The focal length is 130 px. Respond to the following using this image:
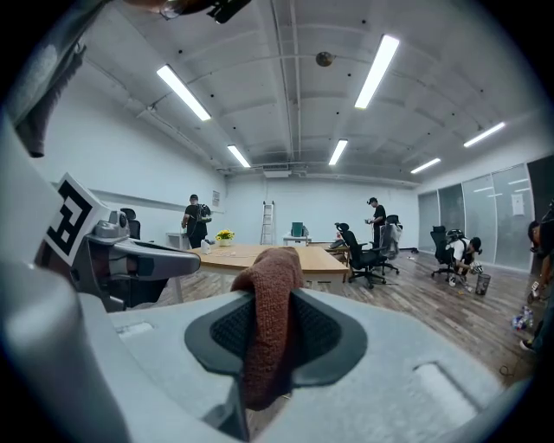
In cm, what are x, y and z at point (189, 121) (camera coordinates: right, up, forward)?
(-205.6, 235.2, 221.7)

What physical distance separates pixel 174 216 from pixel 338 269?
376.7 cm

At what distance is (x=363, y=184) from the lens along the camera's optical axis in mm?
4489

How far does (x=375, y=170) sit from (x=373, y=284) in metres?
4.30

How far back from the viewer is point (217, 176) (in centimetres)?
460.1

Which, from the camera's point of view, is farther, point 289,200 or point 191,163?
point 289,200

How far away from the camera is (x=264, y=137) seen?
3.28 metres

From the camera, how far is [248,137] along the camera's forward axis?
3.24 metres

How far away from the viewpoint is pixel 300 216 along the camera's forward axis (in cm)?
470.5

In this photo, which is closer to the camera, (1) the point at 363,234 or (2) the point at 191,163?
(2) the point at 191,163

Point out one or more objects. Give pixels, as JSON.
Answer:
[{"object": "cloth", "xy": [268, 322]}]

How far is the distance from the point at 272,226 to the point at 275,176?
6.163ft

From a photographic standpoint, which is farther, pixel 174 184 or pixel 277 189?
pixel 277 189

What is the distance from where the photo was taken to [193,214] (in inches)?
106.34

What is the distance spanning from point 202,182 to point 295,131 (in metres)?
3.25

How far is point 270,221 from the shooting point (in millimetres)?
4829

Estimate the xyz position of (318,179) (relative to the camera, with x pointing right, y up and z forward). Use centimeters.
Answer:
(156.2, 166.4, 472.9)

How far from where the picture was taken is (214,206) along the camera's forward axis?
4.52 m
